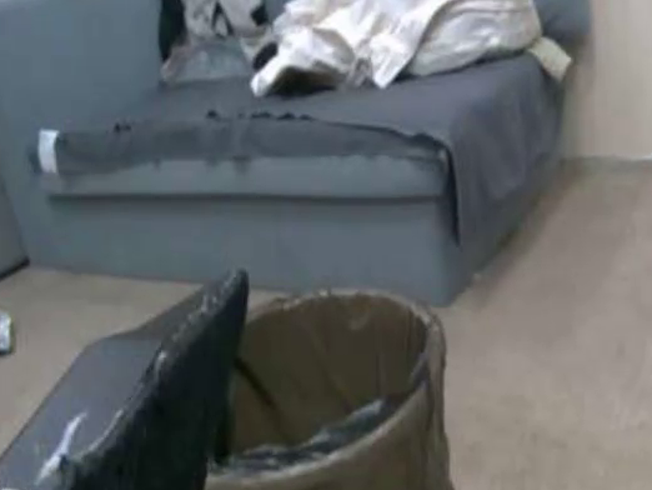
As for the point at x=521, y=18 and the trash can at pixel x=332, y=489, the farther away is the point at x=521, y=18.
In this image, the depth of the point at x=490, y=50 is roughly 1.33 m.
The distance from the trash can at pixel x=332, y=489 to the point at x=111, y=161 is 1.33 m.
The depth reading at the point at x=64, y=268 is 1.94 m.
